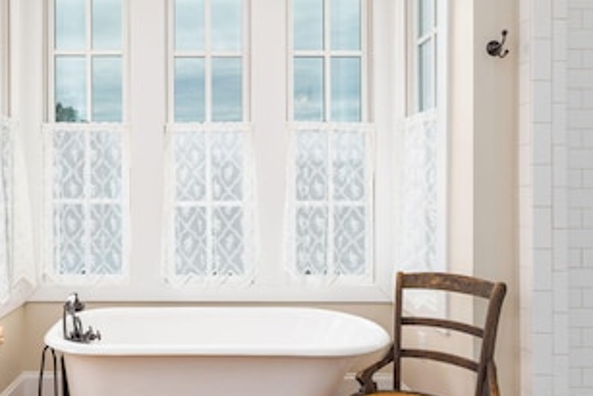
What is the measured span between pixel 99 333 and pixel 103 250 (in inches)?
20.2

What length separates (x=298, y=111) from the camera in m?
3.38

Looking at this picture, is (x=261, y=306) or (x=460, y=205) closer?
(x=460, y=205)

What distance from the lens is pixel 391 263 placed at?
130 inches

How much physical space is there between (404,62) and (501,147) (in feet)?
3.03

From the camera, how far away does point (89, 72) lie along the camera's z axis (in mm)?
3277

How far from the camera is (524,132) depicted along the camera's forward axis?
238cm

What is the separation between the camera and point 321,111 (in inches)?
134

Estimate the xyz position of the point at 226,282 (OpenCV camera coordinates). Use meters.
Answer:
(-0.39, 0.47, 3.25)

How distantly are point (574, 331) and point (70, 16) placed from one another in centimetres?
290

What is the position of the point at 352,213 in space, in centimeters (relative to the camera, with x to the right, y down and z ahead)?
(29, 9, 330)

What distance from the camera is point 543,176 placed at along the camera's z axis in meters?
2.33

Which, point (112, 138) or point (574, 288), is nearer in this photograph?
point (574, 288)

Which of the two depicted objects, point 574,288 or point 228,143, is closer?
point 574,288

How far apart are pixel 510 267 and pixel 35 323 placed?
2.41 m

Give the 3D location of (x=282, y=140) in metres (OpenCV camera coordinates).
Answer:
(-0.08, -0.31, 3.31)

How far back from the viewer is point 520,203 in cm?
240

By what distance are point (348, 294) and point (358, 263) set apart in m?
0.18

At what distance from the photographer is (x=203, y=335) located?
10.1 feet

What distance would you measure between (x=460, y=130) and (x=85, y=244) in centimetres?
198

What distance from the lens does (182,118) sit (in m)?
3.33
